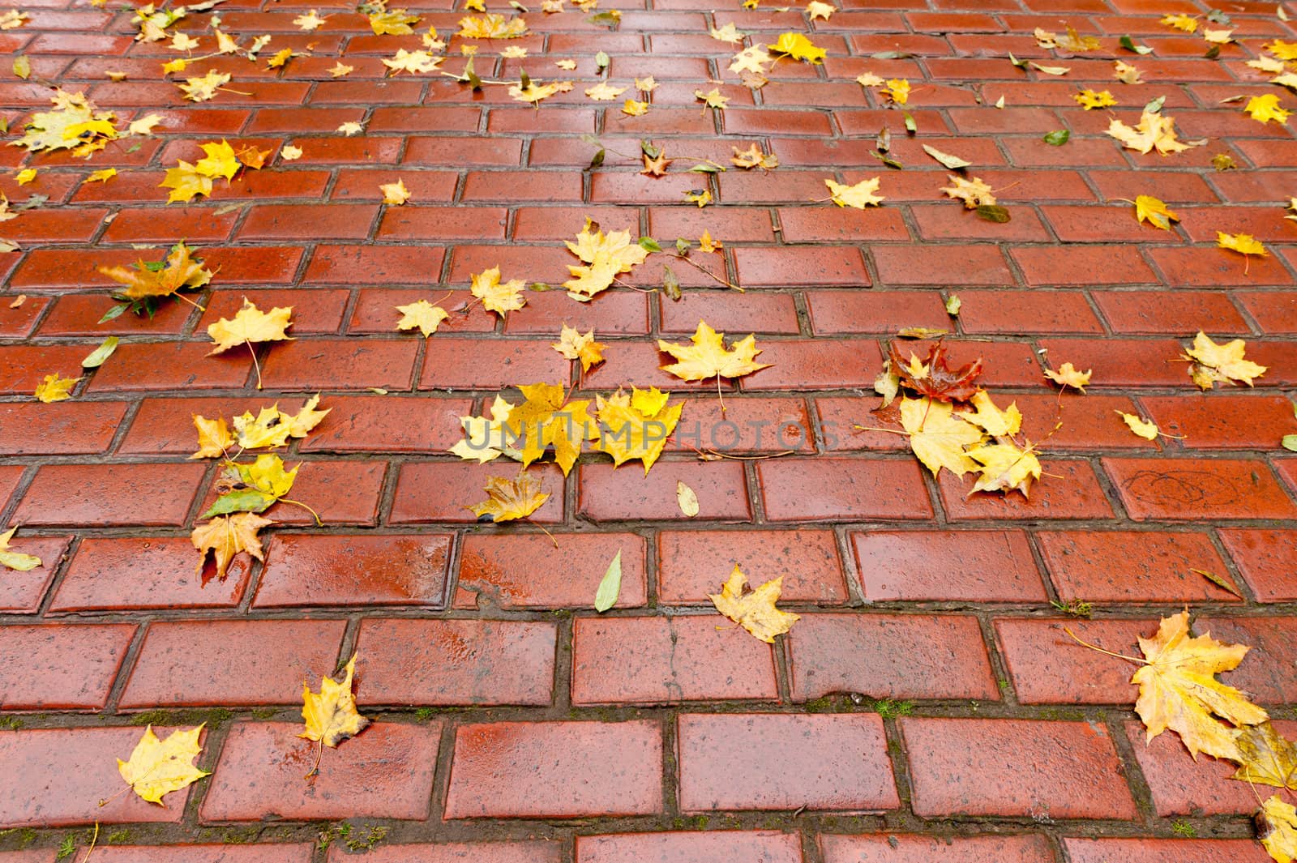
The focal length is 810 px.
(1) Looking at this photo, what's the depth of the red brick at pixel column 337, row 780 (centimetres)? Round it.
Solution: 71 cm
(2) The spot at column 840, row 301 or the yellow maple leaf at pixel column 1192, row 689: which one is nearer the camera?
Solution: the yellow maple leaf at pixel column 1192, row 689
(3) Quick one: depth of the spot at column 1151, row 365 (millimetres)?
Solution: 992 mm
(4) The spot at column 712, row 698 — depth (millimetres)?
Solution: 749 mm
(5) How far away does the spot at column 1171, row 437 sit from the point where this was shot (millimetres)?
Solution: 929 mm
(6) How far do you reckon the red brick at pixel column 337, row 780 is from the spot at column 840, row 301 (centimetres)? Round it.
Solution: 78 cm
